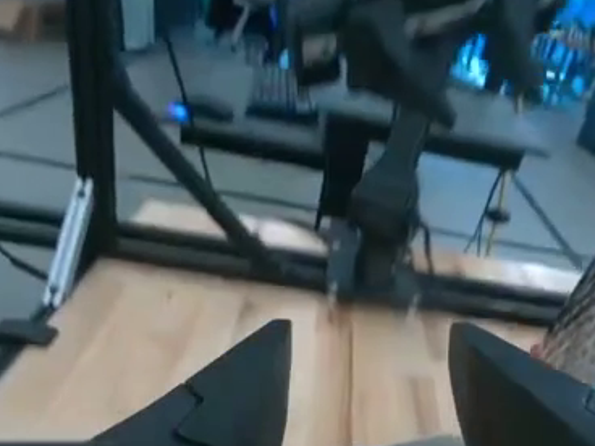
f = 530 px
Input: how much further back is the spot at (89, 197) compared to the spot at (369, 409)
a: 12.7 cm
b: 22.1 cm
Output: a: 12.7 cm
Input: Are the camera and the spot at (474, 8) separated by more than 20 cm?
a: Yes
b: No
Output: a: Yes
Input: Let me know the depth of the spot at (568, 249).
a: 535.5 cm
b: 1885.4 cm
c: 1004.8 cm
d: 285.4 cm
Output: d: 285.4 cm
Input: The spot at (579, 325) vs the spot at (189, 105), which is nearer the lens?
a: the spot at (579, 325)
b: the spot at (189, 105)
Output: a: the spot at (579, 325)
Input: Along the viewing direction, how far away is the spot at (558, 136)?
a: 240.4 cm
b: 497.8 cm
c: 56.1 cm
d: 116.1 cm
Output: b: 497.8 cm
